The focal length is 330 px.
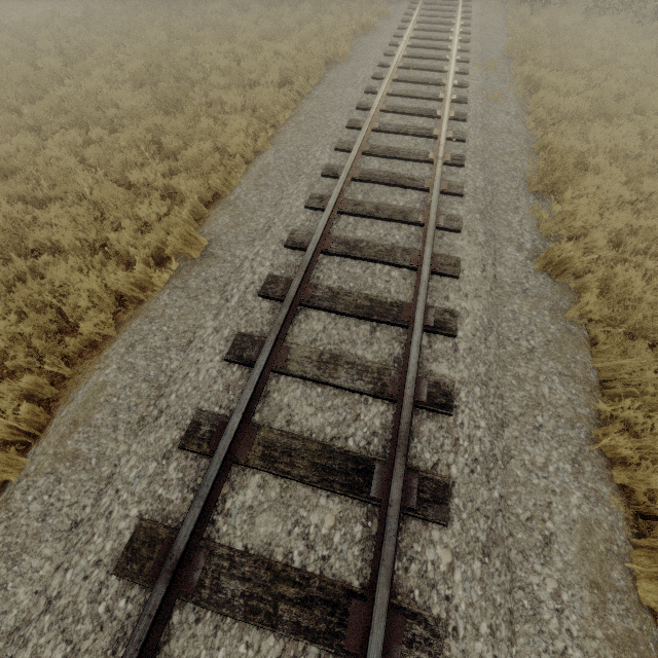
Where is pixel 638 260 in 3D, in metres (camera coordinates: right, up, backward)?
(4.88, 1.08, -5.18)

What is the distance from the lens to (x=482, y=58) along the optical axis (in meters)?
10.0

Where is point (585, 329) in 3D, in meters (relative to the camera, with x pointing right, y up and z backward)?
(3.49, -0.01, -4.47)

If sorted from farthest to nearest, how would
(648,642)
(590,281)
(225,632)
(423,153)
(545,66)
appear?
(545,66), (423,153), (590,281), (648,642), (225,632)

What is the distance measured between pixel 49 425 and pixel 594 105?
13.0 meters

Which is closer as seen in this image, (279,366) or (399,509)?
(399,509)

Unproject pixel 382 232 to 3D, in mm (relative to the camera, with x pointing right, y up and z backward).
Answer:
(825, 1469, -5027)

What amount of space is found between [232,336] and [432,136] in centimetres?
594

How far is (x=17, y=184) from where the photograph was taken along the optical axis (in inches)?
242

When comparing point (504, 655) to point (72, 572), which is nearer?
point (504, 655)

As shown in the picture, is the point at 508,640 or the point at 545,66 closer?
the point at 508,640

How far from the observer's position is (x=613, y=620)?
2561 millimetres

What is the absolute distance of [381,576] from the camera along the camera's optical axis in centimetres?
239

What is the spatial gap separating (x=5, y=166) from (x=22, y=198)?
0.96 meters

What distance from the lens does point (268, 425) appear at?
10.8 ft

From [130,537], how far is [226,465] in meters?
0.91

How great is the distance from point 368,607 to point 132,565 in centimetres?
184

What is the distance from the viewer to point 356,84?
28.3 ft

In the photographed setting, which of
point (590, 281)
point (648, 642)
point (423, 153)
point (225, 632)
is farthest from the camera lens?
point (423, 153)

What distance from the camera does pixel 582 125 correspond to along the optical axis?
7.41 meters

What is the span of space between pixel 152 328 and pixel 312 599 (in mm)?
3377

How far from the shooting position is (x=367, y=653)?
2152 millimetres

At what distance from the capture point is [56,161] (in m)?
6.64
